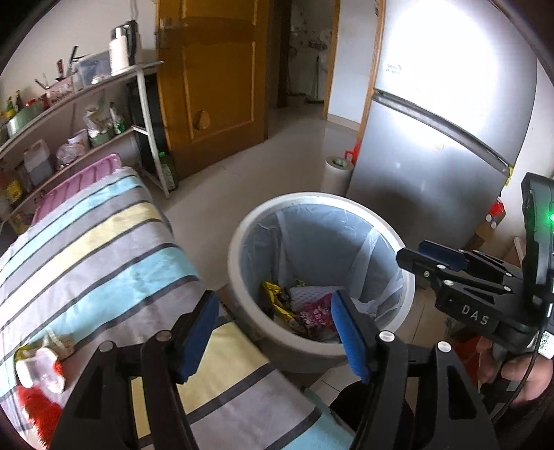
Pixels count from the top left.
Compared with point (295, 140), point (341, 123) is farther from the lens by 45.5 centimeters.
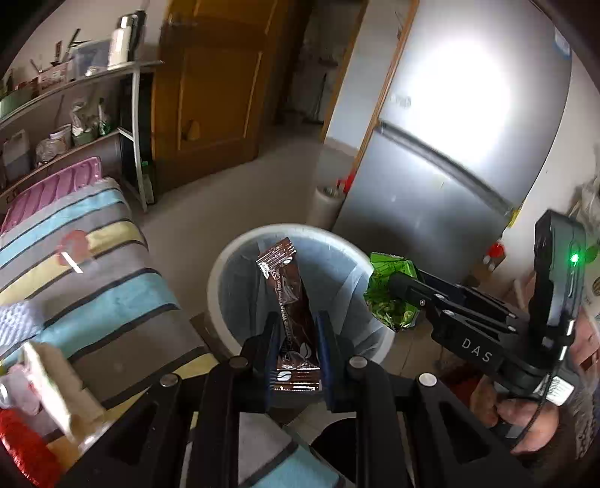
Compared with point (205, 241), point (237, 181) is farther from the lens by 38.8 centimeters.
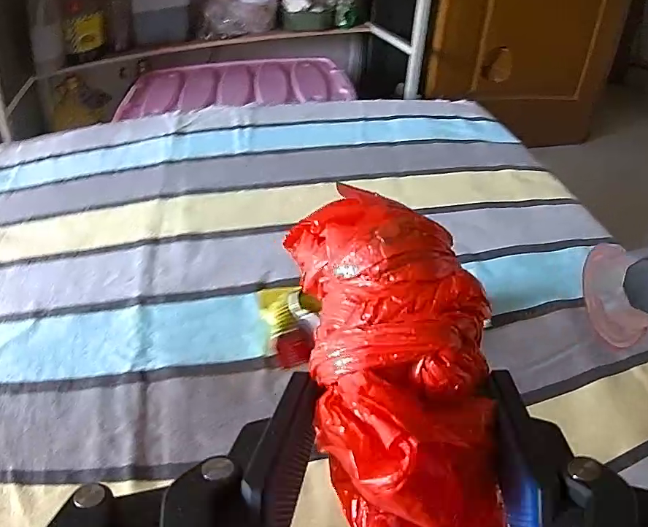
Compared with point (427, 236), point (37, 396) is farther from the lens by 7.2 centimeters.
